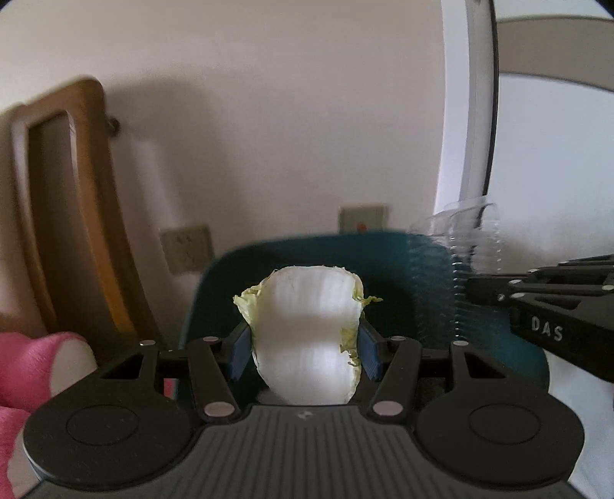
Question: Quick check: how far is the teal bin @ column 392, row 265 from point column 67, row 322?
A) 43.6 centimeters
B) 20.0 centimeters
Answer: A)

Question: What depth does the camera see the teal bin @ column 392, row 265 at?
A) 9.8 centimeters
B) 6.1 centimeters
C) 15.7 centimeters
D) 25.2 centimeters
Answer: D)

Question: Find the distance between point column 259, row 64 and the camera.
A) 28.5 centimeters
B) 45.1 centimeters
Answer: A)

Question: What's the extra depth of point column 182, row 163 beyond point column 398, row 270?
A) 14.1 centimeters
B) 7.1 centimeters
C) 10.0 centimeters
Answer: B)

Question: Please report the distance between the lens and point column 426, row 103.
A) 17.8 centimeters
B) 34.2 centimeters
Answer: B)

